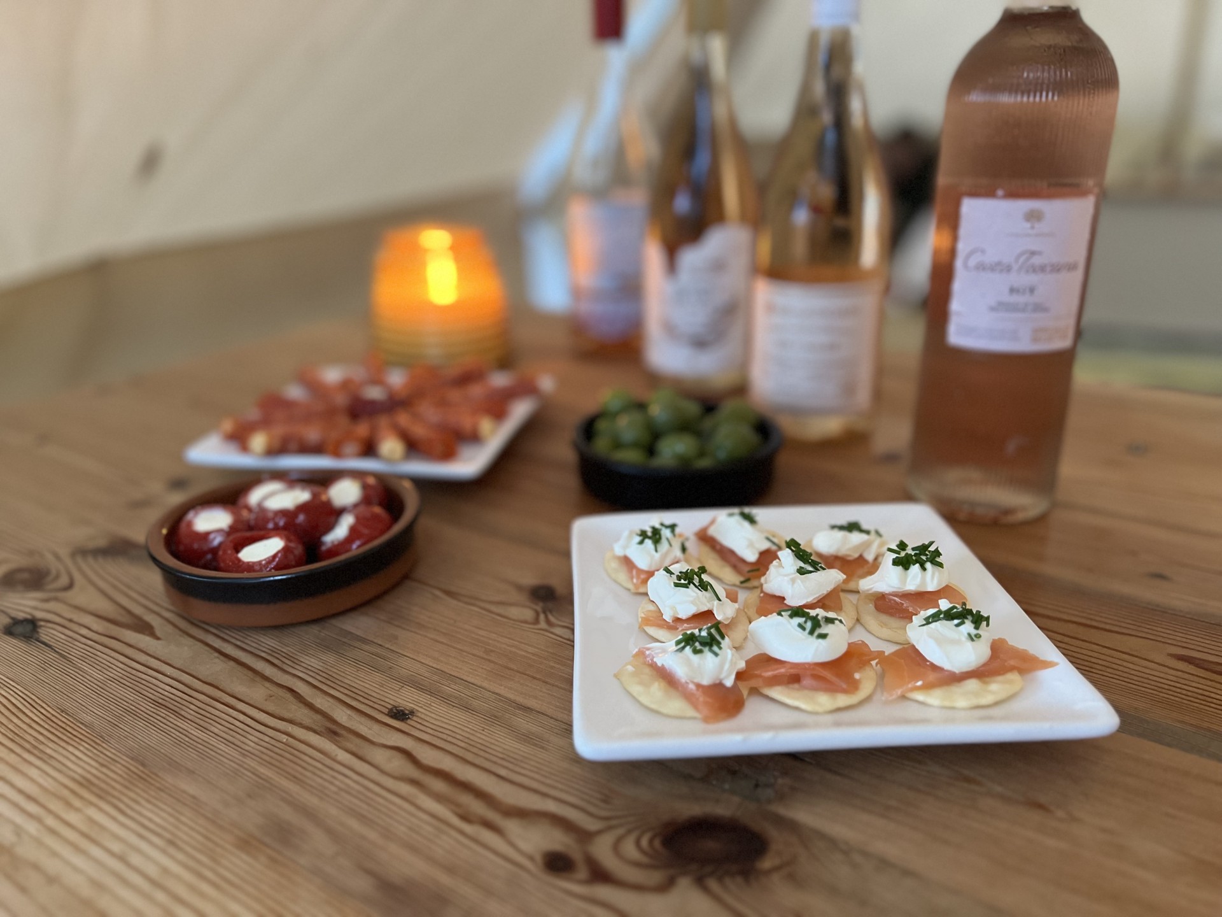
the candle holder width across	0.100 m
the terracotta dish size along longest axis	0.106 m
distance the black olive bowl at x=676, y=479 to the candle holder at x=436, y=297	0.340 m
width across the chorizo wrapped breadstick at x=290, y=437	0.016 m
